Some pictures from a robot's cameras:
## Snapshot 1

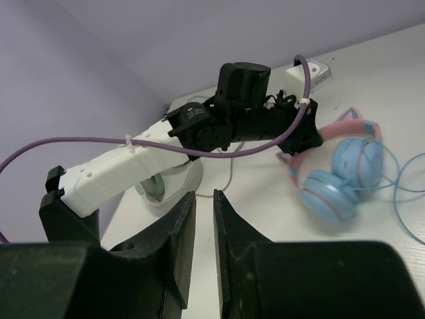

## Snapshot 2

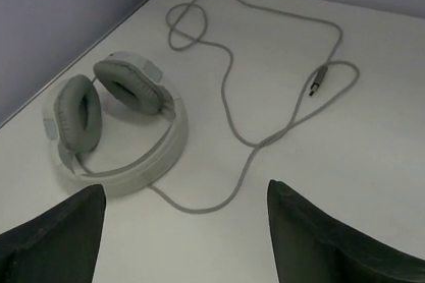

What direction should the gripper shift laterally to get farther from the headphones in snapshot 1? left
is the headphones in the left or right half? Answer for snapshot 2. left
